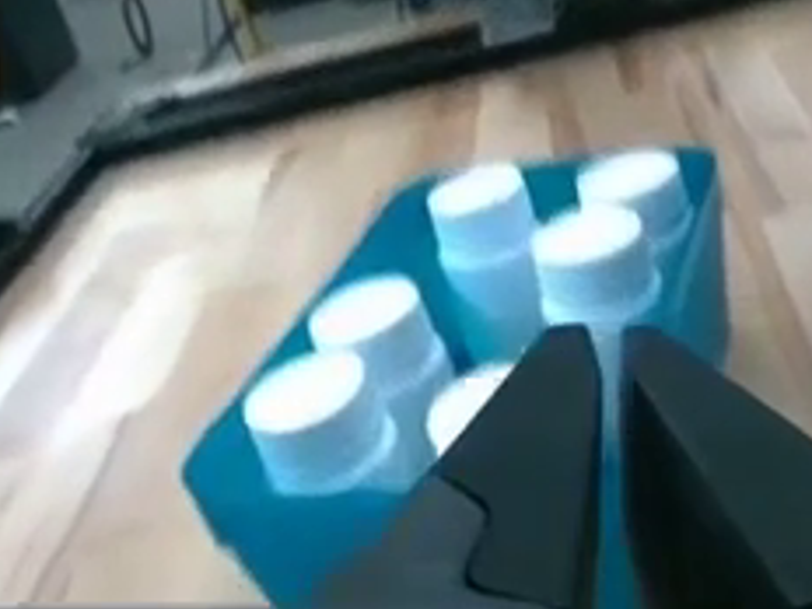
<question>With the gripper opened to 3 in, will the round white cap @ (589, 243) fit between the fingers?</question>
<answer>Yes.</answer>
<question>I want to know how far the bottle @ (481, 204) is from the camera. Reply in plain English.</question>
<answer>Around 16.0 in.</answer>
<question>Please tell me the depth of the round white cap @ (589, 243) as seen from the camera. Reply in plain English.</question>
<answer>That's 14.1 in.</answer>
